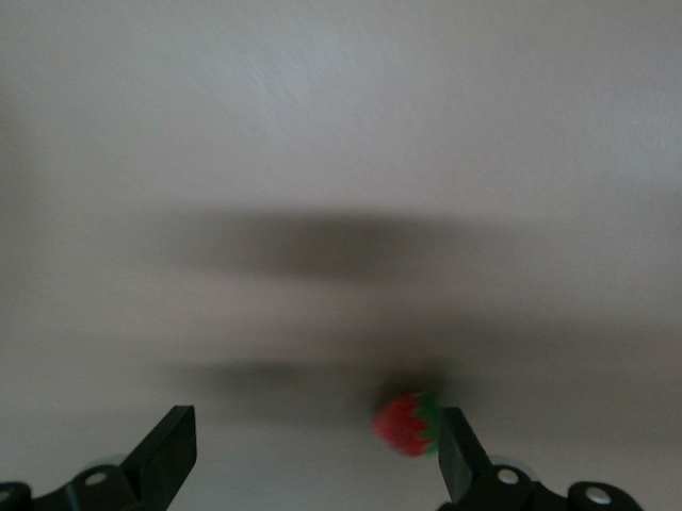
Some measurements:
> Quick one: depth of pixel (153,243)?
The z-distance from the camera to pixel (153,243) is 19.0 cm.
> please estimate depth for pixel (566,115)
Pixel (566,115) lies at roughly 18.3 cm from the camera.
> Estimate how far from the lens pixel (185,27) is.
The distance from the camera to pixel (185,27) comes out to 17.0 cm.
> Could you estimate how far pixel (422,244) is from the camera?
Along the camera's viewing axis, pixel (422,244) is 19.5 cm out.
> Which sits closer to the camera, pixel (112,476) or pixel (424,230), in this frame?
Between pixel (112,476) and pixel (424,230), the one closer to the camera is pixel (112,476).
